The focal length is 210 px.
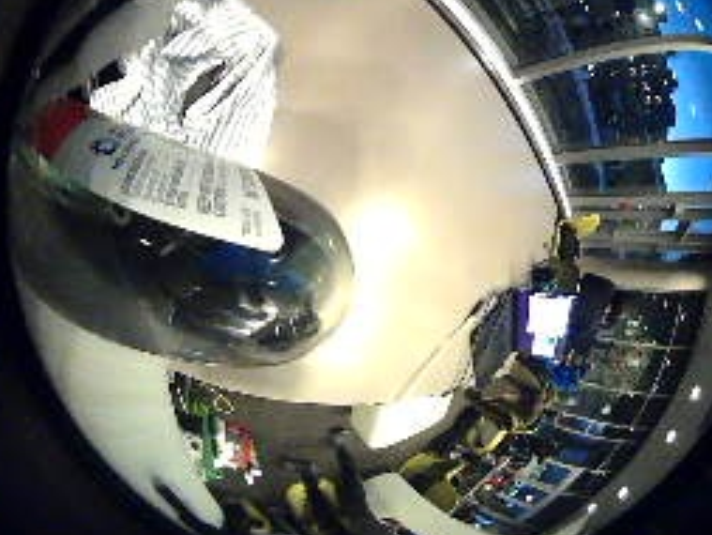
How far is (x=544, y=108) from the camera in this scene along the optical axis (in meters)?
1.34

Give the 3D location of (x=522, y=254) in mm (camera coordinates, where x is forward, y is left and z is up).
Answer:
(663, -620, 10)

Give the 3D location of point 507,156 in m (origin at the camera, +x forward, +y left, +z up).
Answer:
(0.511, -0.494, 0.336)

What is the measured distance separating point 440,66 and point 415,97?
0.479ft

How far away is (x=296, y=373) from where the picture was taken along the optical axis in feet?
1.17

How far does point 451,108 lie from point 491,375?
92.5 centimetres

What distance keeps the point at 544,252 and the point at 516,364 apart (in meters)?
1.00

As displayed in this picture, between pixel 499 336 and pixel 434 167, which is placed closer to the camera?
pixel 434 167

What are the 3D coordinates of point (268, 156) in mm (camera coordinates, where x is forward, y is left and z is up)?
(255, 125, 142)

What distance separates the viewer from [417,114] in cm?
32.8

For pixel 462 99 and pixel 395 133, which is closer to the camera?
pixel 395 133

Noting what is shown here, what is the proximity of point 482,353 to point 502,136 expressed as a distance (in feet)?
2.33

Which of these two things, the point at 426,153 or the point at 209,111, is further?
the point at 426,153

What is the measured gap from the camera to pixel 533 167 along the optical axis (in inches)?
24.63

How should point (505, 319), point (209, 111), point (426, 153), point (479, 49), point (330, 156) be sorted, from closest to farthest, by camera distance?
1. point (209, 111)
2. point (330, 156)
3. point (426, 153)
4. point (505, 319)
5. point (479, 49)

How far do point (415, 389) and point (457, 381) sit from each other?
0.641 ft

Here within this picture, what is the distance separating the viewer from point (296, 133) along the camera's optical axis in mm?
260

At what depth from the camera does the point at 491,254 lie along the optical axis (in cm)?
54.4

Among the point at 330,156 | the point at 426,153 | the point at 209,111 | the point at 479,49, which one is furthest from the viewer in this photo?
the point at 479,49

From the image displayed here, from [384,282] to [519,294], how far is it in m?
0.58

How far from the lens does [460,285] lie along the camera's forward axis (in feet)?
1.63

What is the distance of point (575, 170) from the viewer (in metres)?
1.95

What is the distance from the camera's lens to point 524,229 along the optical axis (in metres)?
0.65
